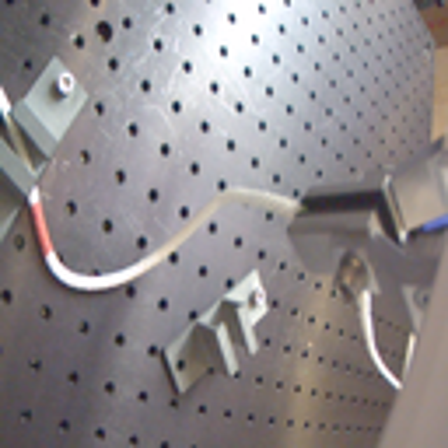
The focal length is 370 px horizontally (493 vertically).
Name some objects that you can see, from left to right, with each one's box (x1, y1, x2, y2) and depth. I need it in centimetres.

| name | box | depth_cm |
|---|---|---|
| gray metal connector block | [14, 56, 88, 158] | 11.5 |
| gray metal bracket | [164, 270, 270, 392] | 24.4 |

